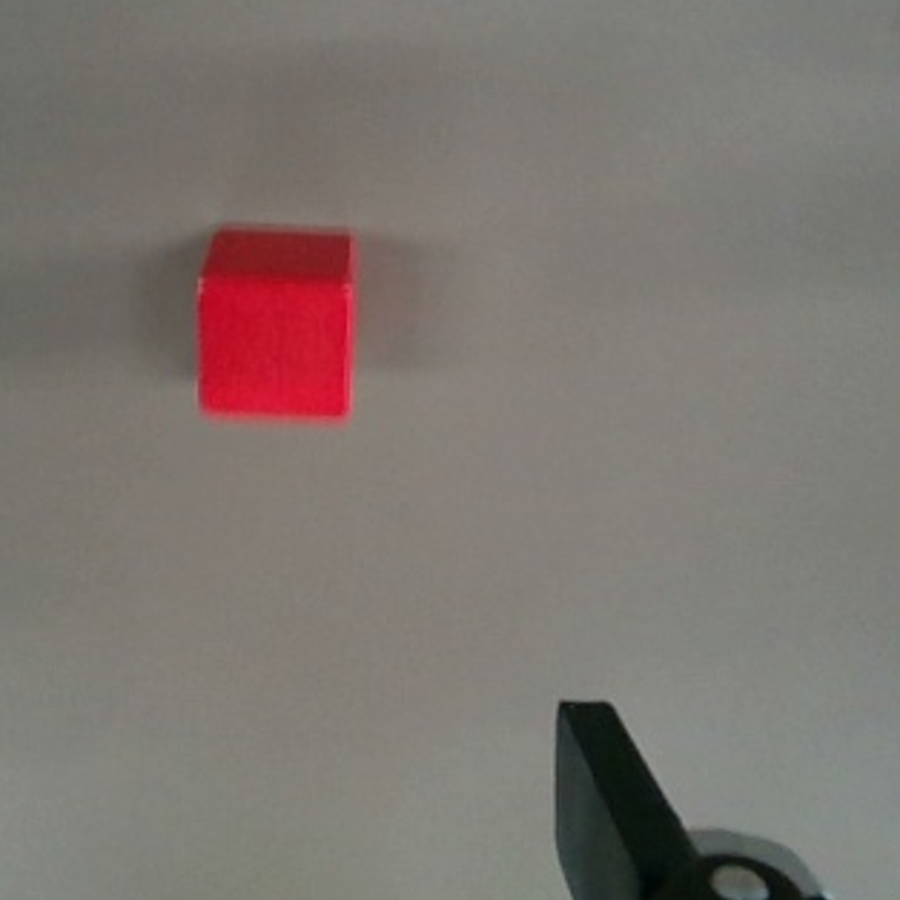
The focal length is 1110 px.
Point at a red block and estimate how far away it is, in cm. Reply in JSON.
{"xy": [276, 322], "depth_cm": 34.9}
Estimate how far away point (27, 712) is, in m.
0.479
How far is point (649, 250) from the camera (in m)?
0.383
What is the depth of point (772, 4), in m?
0.348
